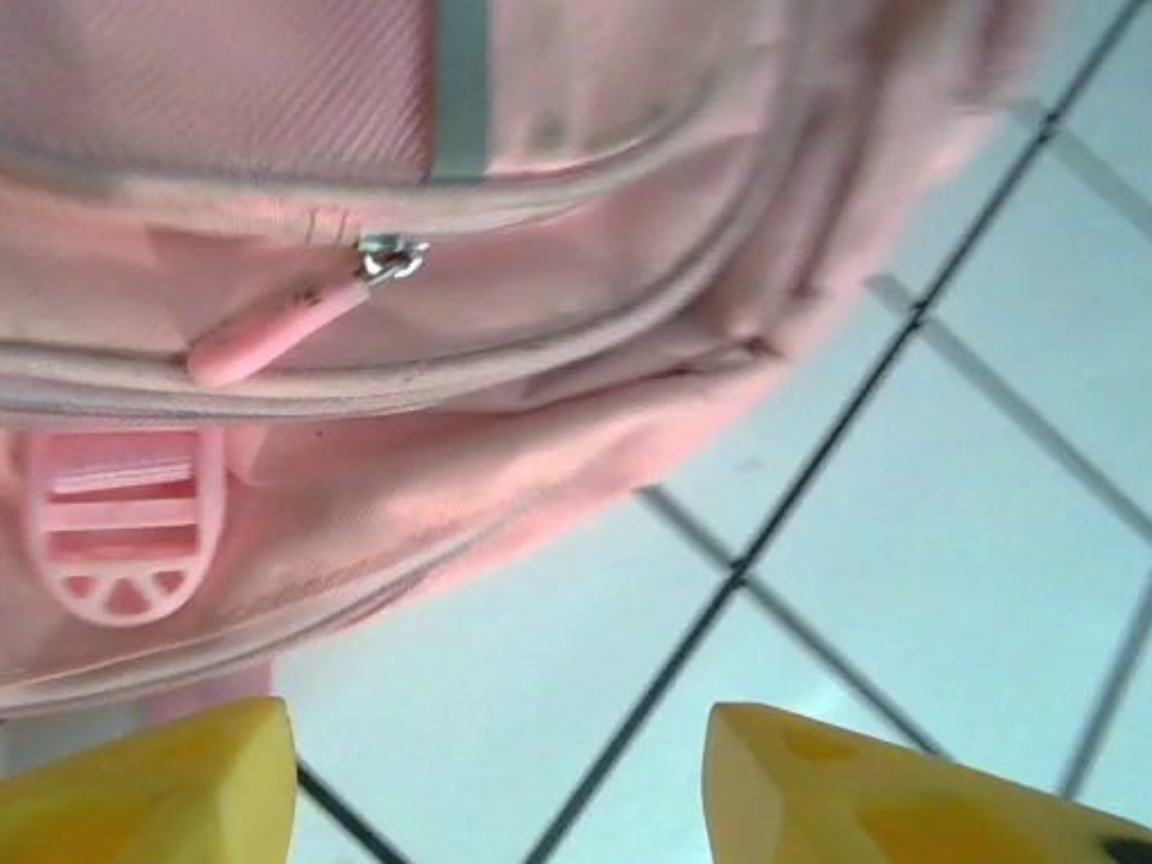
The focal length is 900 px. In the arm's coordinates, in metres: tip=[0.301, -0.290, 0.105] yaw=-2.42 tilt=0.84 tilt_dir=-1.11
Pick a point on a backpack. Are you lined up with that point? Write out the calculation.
Backpack: pixel (327, 144)
Spot straight below the gripper: (357, 742)
Offset right in the picture ≈ -0.020 m
Offset up in the picture ≈ 0.086 m
Picture right, in the arm's axes = (cos(yaw), sin(yaw)) = (cos(-2.42), sin(-2.42)) = (-0.751, -0.661)
Picture up, in the arm's axes = (-sin(yaw), cos(yaw)) = (0.661, -0.751)
Move = offset right × picture right + offset up × picture up = -0.020 × (-0.751, -0.661) + 0.086 × (0.661, -0.751) = (0.072, -0.051) m
New position = tip + move = (0.301, -0.290) + (0.072, -0.051) = (0.373, -0.341) m
Length of the move = √(0.072² + (-0.051)²) = 0.088 m
Lined up (within 0.02 m)? 0.088 ≥ 0.02, so no
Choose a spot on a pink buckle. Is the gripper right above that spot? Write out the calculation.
Pink buckle: pixel (112, 540)
Spot straight below the gripper: (357, 742)
Offset right in the picture ≈ -0.049 m
Offset up in the picture ≈ 0.032 m
Picture right, in the arm's axes = (cos(yaw), sin(yaw)) = (cos(-2.42), sin(-2.42)) = (-0.751, -0.661)
Picture up, in the arm's axes = (-sin(yaw), cos(yaw)) = (0.661, -0.751)
Move = offset right × picture right + offset up × picture up = -0.049 × (-0.751, -0.661) + 0.032 × (0.661, -0.751) = (0.058, 0.008) m
New position = tip + move = (0.301, -0.290) + (0.058, 0.008) = (0.359, -0.282) m
Length of the move = √(0.058² + 0.008²) = 0.059 m
Lined up (within 0.02 m)? 0.059 ≥ 0.02, so no
